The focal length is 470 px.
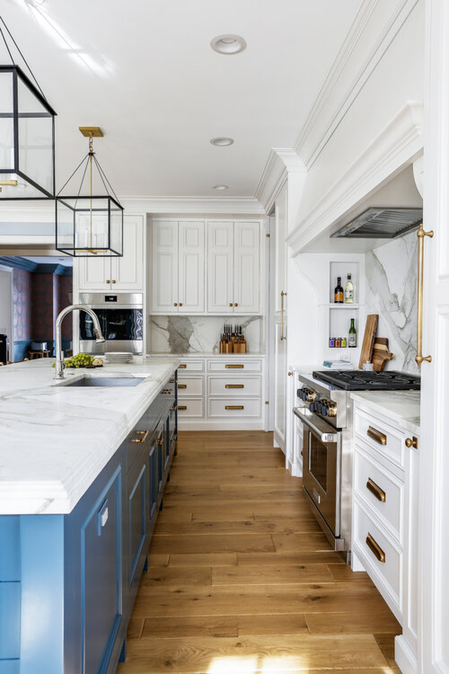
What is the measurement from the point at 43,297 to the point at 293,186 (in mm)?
8908

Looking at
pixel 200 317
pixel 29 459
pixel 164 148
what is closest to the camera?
pixel 29 459

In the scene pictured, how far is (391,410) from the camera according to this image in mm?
1809

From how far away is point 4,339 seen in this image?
9.44 metres

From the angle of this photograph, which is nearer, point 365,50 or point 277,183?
point 365,50

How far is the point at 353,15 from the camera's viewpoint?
2.17 meters

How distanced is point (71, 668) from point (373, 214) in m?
2.27

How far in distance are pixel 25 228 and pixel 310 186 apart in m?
3.67

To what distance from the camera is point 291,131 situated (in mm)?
3502

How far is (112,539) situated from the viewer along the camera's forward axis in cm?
140

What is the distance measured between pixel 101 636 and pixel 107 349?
170 inches

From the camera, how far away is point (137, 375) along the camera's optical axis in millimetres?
2861

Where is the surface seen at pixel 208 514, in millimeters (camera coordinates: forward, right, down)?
(3047, -107, 1159)

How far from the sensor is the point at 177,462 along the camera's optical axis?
419cm

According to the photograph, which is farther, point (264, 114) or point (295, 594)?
point (264, 114)

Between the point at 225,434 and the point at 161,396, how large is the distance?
2619 millimetres

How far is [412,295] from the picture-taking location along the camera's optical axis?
9.22 feet

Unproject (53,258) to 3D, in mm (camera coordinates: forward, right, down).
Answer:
(9695, -3556, -1631)

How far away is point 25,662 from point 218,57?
2.74 metres

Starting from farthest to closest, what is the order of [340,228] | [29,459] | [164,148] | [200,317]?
[200,317] > [164,148] > [340,228] > [29,459]

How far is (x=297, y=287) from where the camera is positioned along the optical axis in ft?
12.8

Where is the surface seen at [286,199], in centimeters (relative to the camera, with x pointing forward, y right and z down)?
(403, 54, -119)

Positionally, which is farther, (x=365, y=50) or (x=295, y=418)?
(x=295, y=418)
